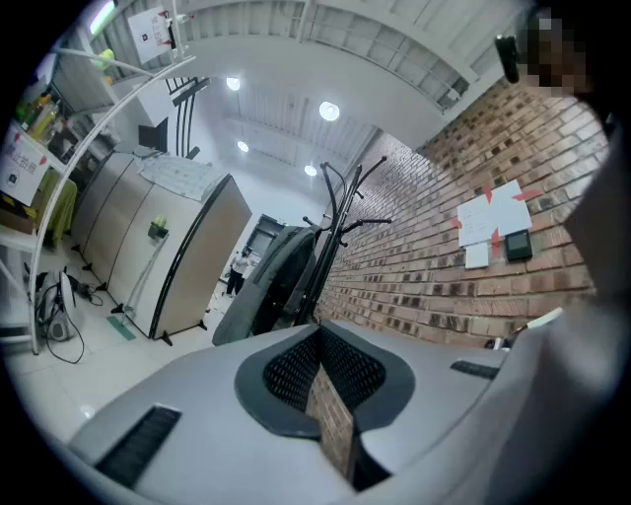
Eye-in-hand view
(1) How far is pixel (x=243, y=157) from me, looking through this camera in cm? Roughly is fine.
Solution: 529 centimetres.
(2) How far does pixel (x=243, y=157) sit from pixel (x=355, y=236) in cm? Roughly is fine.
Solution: 628 centimetres.
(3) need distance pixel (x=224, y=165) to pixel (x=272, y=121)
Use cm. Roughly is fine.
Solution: 261 centimetres.
